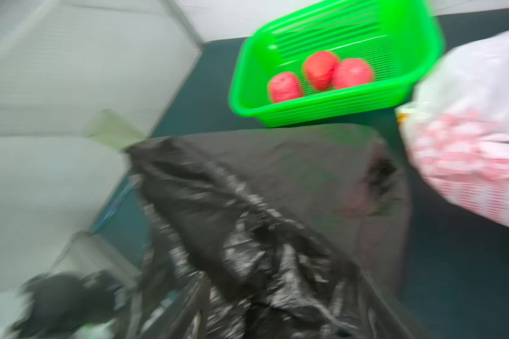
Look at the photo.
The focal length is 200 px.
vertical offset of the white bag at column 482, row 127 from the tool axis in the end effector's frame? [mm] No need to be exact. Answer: The up/down offset of the white bag at column 482, row 127 from the tool axis, in the tool frame, is 21 millimeters up.
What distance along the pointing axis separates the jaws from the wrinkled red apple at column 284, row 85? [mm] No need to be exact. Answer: Close to 391 millimeters.
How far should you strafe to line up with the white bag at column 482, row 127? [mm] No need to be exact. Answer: It's 250 millimeters right.
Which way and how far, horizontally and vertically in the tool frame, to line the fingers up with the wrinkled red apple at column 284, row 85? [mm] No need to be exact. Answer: The alignment correction needed for the wrinkled red apple at column 284, row 85 in the gripper's own frame is 9 millimeters right and 49 millimeters up.
